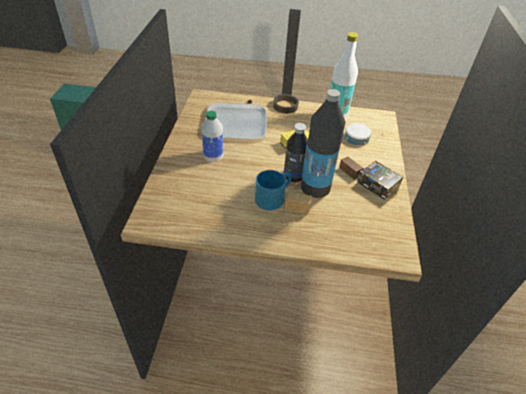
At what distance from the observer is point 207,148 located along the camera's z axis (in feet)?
4.082

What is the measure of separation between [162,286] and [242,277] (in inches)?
17.30

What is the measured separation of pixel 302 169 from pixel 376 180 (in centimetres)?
21.2

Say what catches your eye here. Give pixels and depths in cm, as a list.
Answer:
- can [357,134]: 135.4 cm
- tray [241,121]: 142.7 cm

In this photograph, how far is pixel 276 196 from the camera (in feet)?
3.642

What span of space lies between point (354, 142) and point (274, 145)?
0.261 metres

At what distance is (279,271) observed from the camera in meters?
2.109

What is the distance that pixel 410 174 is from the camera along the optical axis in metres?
2.689

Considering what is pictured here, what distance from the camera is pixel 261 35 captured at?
11.552ft

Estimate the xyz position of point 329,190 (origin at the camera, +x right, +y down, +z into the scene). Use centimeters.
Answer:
(18.7, -2.0, 118.5)

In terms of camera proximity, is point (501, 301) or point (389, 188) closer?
point (501, 301)

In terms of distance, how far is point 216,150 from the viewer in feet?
4.097

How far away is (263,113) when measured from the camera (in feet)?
4.818

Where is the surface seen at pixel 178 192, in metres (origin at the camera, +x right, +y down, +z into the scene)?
(-0.236, -0.013, 1.176)

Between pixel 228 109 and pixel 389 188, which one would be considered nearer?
pixel 389 188

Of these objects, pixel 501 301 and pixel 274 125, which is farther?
pixel 274 125

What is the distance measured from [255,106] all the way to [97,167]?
63.2cm

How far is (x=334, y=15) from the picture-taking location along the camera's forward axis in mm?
3362
